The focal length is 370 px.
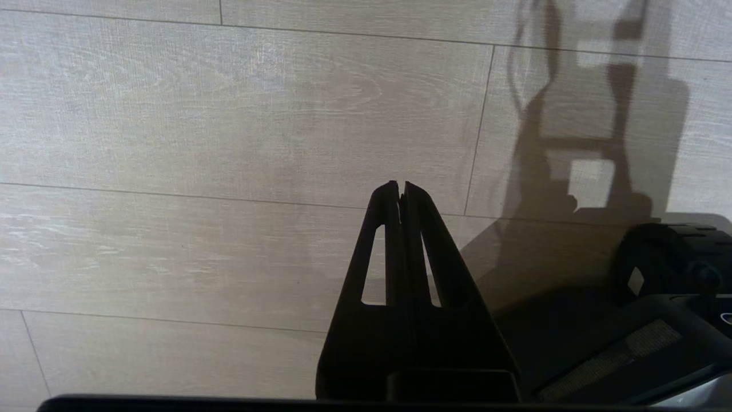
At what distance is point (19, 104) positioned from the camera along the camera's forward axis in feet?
1.410

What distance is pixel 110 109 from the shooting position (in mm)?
428

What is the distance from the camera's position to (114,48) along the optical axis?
1.320ft

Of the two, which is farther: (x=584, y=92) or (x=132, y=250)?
(x=132, y=250)

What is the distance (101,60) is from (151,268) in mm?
265

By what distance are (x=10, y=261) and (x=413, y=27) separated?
0.620m

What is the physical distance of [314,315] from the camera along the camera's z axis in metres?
0.528

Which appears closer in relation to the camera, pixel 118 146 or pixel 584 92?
pixel 584 92

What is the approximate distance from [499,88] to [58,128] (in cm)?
51.6

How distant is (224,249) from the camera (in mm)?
493

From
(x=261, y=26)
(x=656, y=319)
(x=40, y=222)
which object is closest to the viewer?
(x=656, y=319)

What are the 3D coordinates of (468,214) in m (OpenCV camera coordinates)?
(0.125, 0.007, 0.464)

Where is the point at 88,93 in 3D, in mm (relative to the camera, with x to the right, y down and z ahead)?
(-319, -132, 422)

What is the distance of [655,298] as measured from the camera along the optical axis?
0.305 metres

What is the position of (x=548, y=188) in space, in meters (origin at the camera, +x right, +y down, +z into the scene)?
(0.218, -0.025, 0.448)

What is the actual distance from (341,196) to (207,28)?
23.3 cm

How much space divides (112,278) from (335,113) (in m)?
0.395

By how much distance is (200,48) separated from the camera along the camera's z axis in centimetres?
40.0

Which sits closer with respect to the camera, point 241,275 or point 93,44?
point 93,44

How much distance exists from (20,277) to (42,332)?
9.9 cm

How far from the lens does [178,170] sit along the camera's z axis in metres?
0.453

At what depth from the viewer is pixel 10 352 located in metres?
0.579

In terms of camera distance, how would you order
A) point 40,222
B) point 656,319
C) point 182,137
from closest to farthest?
point 656,319
point 182,137
point 40,222
